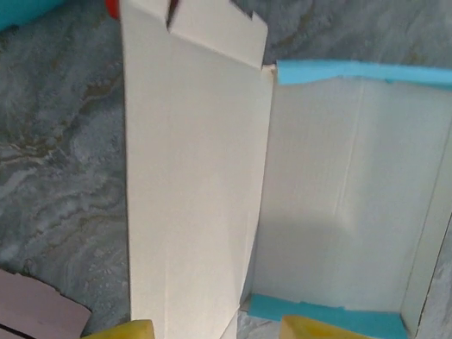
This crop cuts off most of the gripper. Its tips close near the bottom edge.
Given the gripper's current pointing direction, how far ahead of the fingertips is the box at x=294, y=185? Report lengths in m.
0.186 metres or so.
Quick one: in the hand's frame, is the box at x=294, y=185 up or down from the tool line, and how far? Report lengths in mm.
You'd move 28 millimetres down.
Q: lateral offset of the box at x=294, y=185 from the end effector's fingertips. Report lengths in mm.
65 millimetres to the right, roughly.
